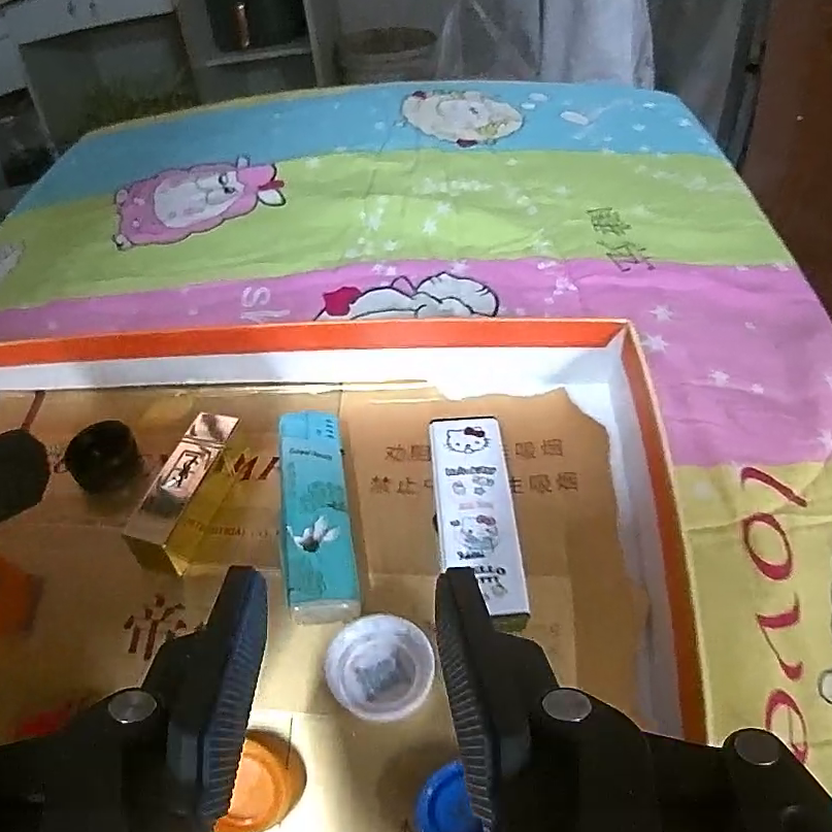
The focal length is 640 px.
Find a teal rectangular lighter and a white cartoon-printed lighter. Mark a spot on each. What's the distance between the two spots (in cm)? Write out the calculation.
Teal rectangular lighter: at (317, 512), depth ≈ 20.2 cm
White cartoon-printed lighter: at (476, 523), depth ≈ 19.2 cm
Gap across the image ≈ 5.0 cm
Depth gap = 20.2 − 19.2 = 1.0 cm
Straight-line distance = √(gap across the image² + depth gap²) = √(5.0² + 1.0²) = 5.1 cm
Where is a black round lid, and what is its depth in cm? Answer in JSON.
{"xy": [105, 456], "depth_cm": 23.3}
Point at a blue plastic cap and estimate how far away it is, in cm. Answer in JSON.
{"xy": [445, 812], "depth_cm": 14.2}
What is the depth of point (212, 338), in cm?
24.6
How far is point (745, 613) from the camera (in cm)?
17.4
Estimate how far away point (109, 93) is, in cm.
169.6
